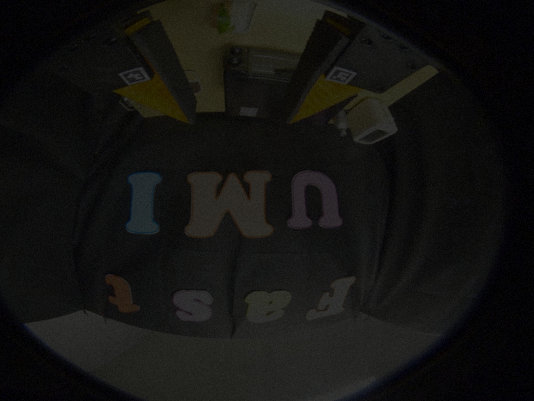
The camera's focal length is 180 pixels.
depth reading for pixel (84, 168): 54.8 centimeters
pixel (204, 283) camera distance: 68.8 centimeters
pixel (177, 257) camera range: 66.7 centimeters
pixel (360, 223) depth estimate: 89.8 centimeters
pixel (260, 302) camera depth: 74.5 centimeters
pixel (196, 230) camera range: 68.7 centimeters
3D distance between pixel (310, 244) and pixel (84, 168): 121.5 centimeters
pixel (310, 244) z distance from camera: 81.8 centimeters
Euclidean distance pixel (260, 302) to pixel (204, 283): 28.4 centimeters
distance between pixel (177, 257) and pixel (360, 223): 91.3 centimeters
